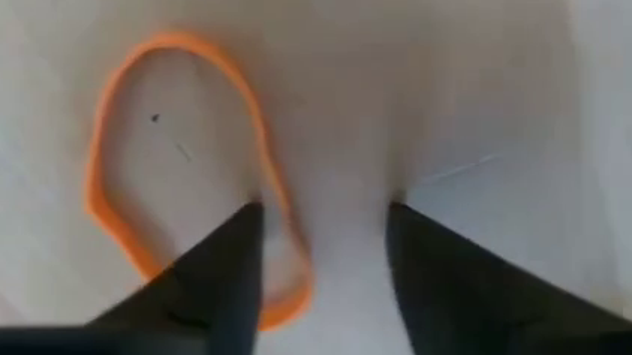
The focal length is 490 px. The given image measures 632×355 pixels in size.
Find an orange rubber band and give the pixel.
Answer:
(195, 177)

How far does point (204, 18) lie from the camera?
84 millimetres

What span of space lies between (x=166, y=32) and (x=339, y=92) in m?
0.034

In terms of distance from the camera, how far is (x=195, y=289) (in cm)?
6.6

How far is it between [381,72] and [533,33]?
28 mm

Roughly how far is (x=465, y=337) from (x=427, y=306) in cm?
1.2

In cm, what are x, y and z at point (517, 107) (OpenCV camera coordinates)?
(3.9, -1.4, 9.6)

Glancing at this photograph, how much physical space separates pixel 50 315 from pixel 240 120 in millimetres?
69

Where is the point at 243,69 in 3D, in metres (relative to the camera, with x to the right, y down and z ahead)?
(-0.014, -0.020, 0.089)

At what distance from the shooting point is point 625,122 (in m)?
0.099

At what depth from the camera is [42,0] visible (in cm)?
8.1

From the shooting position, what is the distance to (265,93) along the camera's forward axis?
0.092m

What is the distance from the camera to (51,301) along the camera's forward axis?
0.112 m

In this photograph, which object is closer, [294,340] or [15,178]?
[15,178]

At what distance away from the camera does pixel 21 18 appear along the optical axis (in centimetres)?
8.2

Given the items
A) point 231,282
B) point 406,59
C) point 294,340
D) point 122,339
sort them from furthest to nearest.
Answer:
point 294,340
point 406,59
point 231,282
point 122,339

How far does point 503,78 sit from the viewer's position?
9.3 centimetres
